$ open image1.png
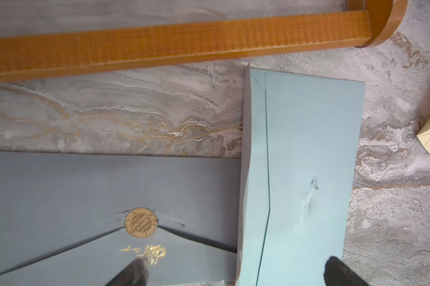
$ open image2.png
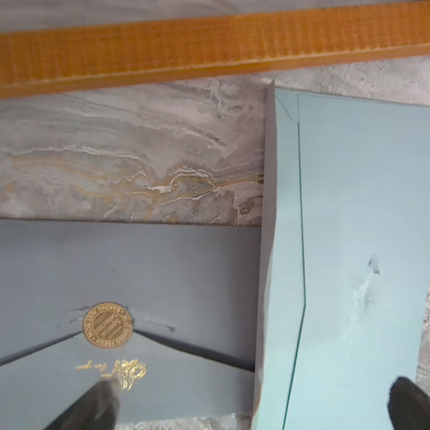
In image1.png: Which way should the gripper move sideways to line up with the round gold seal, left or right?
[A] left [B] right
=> [A] left
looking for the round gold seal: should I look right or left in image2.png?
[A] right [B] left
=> [B] left
